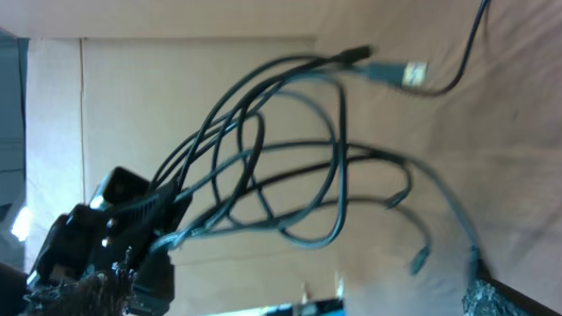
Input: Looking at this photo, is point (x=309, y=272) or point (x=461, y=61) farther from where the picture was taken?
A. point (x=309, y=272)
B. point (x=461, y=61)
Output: A
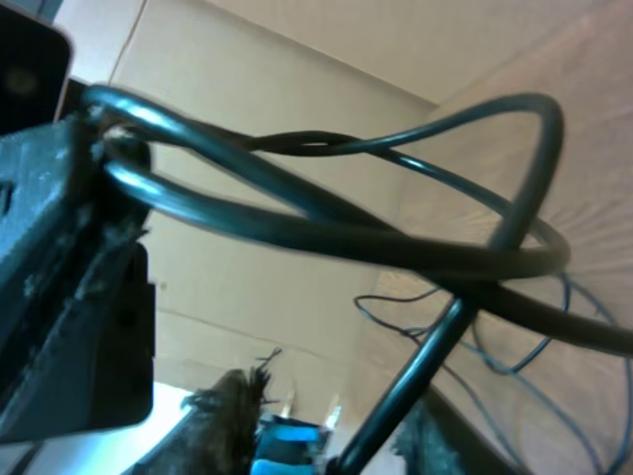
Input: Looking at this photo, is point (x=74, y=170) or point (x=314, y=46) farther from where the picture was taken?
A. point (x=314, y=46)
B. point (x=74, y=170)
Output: A
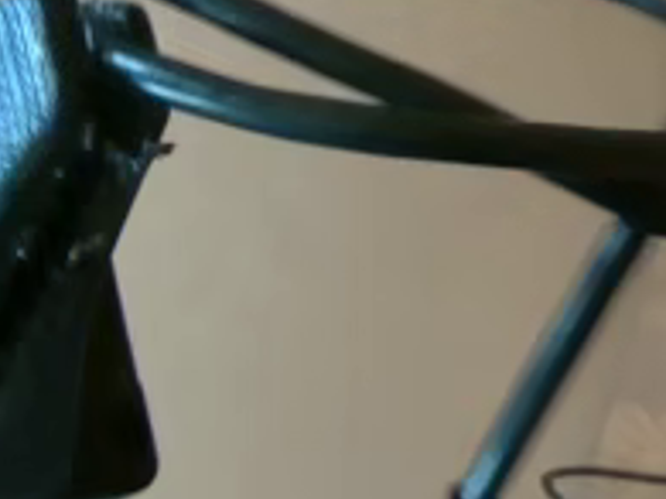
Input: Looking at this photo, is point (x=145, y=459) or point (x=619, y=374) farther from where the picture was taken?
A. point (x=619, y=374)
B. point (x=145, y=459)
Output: A
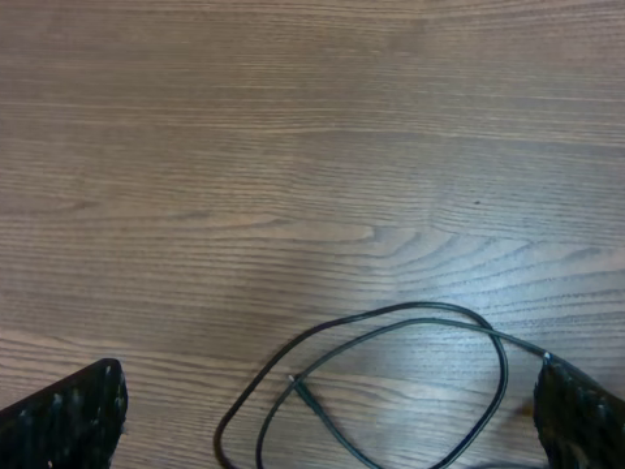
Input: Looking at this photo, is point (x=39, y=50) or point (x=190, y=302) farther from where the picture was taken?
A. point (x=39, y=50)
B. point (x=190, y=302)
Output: A
